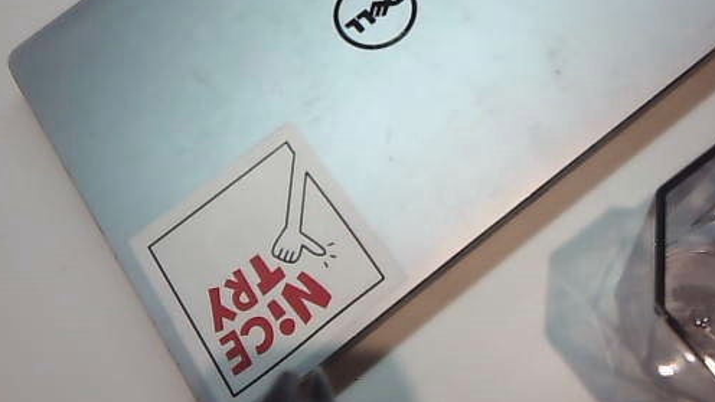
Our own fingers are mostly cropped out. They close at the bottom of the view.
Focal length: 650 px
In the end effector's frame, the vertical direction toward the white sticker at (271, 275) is down.
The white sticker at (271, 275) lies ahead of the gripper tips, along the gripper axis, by 5.8 inches.
